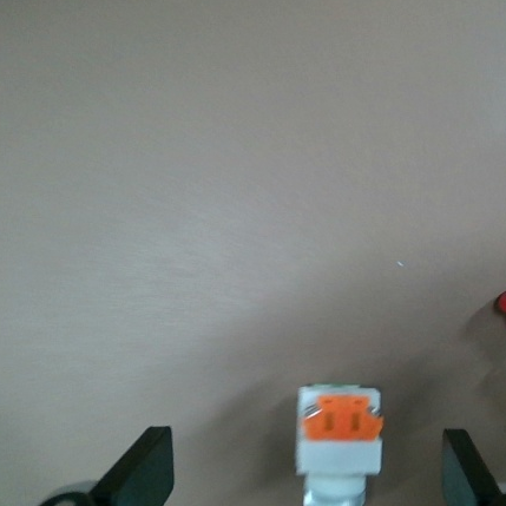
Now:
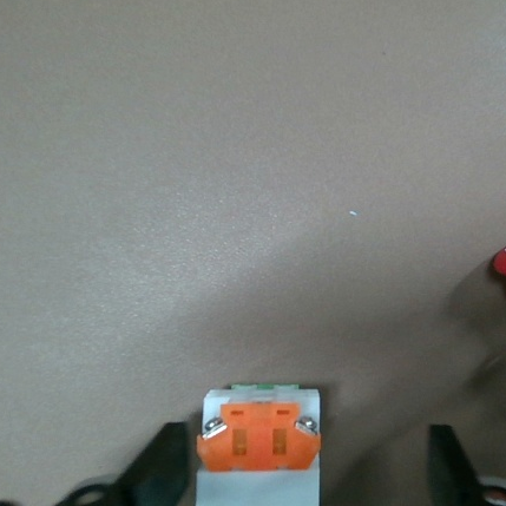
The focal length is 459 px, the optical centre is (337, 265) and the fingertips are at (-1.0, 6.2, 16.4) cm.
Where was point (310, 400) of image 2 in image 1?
[373, 395]
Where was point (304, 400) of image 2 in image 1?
[370, 395]
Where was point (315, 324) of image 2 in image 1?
[367, 341]
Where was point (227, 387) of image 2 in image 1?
[310, 384]
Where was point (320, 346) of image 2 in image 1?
[370, 356]
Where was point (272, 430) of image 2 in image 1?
[351, 414]
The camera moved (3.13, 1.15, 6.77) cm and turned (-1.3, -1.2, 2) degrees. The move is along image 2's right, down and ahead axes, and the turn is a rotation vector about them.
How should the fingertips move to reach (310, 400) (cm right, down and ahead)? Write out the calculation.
In image 1: (373, 395)
Lens distortion: small
Without the rotation = (373, 395) rotated by (1.3, 1.2, -2) degrees = (387, 383)
Disparity in x = 387 − 310 = 77 px
Pixels from centre = 387 − 337 = 50 px
Depth = (focal length × move right − pixels from centre × move ahead) / disparity = (459 × 3.13 − 50 × 6.77) / 77 = (1436.67 − 338.5) / 77 = 1098.17 / 77 = 14.3 cm
Right of the camera = (x − centre x) × depth / focal length = (310 − 337) × 14.3 / 459 = -0.8 cm
Down from the camera = (y − centre y) × depth / focal length = (400 − 265) × 14.3 / 459 = 4.2 cm
Offset = (right, down, depth) − fingertips = (-0.8, 4.2, 14.3) − (-1.0, 6.2, 16.4) = (0.2, -2.0, -2.1) cm
Between the fingers? no
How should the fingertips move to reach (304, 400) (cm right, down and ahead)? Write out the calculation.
In image 1: (370, 395)
Lens distortion: small
Without the rotation = (370, 395) rotated by (1.3, 1.2, -2) degrees = (384, 383)
Disparity in x = 384 − 304 = 80 px
Pixels from centre = 384 − 337 = 47 px
Depth = (focal length × move right − pixels from centre × move ahead) / disparity = (459 × 3.13 − 47 × 6.77) / 80 = (1436.67 − 318.19) / 80 = 1118.48 / 80 = 14.0 cm
Right of the camera = (x − centre x) × depth / focal length = (304 − 337) × 14.0 / 459 = -1.0 cm
Down from the camera = (y − centre y) × depth / focal length = (400 − 265) × 14.0 / 459 = 4.1 cm
Offset = (right, down, depth) − fingertips = (-1.0, 4.1, 14.0) − (-1.0, 6.2, 16.4) = (0.0, -2.1, -2.4) cm
Between the fingers? no
